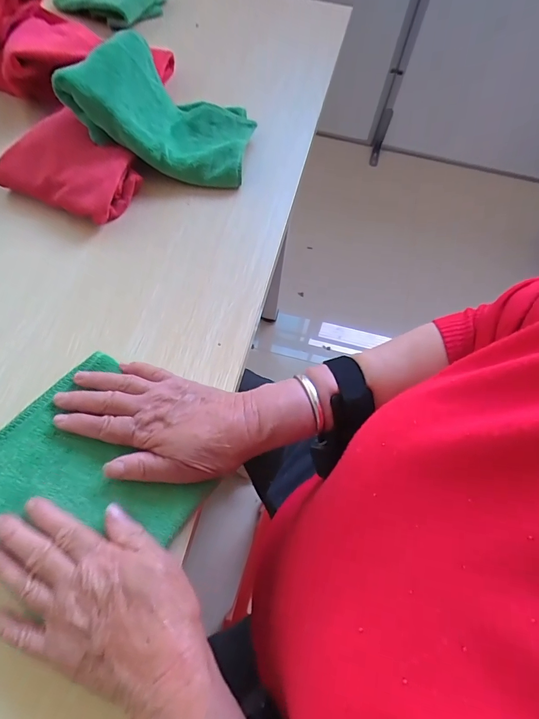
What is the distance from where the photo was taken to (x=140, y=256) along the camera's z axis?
1.479 ft

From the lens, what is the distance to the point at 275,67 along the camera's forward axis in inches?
32.69

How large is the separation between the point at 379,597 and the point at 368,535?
0.085 feet

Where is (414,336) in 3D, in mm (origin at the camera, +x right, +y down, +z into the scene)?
(121, -20, 324)

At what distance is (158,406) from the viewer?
313 mm

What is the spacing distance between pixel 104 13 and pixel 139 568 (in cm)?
85.7

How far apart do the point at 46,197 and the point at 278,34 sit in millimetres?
556

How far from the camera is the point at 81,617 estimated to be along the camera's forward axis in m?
0.242

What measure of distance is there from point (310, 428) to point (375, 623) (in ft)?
0.505

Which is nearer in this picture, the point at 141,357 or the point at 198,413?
the point at 198,413

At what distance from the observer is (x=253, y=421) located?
0.984ft

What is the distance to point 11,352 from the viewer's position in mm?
378

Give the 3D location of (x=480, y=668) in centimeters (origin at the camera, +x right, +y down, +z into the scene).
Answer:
(7.0, 10.3, 13.0)

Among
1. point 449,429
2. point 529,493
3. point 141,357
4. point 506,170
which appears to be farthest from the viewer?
point 506,170

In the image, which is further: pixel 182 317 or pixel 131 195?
pixel 131 195

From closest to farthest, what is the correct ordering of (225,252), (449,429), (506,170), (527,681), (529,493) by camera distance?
(527,681) → (529,493) → (449,429) → (225,252) → (506,170)

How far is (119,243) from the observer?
0.457 metres

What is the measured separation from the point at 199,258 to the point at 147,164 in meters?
0.145

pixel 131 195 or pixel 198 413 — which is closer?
pixel 198 413

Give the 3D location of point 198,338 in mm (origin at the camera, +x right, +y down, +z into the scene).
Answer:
(-72, -22, 395)

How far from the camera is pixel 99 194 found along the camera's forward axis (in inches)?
17.34

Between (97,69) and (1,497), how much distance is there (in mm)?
455

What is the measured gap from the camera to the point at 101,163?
1.478 feet
